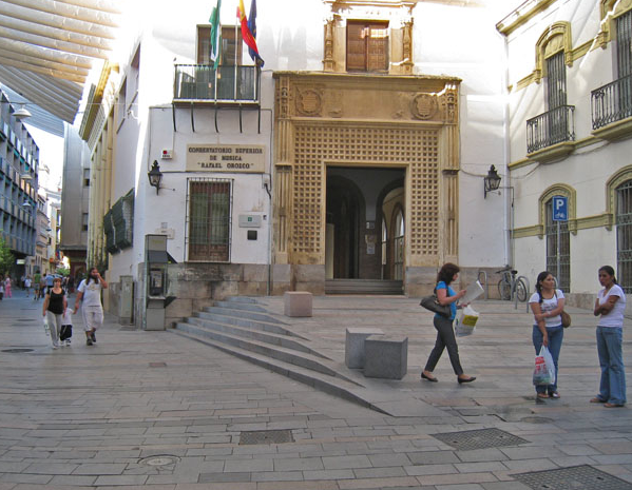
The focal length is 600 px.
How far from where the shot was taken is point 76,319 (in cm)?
2320

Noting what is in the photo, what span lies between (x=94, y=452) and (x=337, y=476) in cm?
217

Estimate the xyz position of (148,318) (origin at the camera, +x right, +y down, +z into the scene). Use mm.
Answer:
(-4554, 2004, 16268)

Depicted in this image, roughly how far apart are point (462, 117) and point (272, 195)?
6.27 metres

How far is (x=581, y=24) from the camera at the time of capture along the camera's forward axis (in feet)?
50.9

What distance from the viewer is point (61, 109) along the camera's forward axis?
3356cm

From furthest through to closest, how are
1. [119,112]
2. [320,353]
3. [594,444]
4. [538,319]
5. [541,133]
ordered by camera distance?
[119,112] → [541,133] → [320,353] → [538,319] → [594,444]

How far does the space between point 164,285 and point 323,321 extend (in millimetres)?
5930

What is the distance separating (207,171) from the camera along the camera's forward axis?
1742cm

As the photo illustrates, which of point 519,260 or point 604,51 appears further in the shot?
point 519,260

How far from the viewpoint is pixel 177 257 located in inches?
675

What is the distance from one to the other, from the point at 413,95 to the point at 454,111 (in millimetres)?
1319

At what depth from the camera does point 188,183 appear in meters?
17.4

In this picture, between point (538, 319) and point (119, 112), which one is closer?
point (538, 319)

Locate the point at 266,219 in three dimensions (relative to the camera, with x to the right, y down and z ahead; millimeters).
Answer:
(-1435, -729, 17400)

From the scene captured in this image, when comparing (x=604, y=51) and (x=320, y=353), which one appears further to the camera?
(x=604, y=51)

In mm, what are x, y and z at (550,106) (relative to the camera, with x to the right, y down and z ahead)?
(6439, -3801, 16821)

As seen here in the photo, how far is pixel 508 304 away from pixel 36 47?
19.0 meters

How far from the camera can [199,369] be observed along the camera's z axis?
9.60 m

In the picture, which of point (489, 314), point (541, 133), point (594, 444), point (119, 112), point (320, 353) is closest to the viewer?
point (594, 444)

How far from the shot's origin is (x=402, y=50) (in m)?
18.5

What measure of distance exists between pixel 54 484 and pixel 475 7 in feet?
59.9

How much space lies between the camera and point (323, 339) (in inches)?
400
